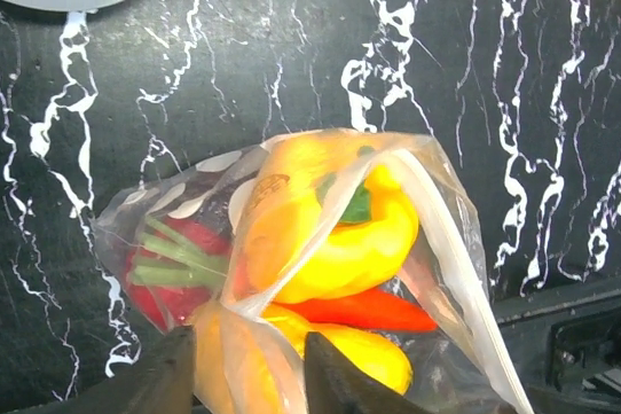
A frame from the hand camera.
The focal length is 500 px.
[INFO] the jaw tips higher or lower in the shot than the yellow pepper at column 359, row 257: Lower.
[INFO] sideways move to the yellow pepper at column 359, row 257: 4.4 cm right.
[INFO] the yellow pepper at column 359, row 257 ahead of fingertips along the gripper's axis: 5.2 cm.
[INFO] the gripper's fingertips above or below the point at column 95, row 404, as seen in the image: Above.
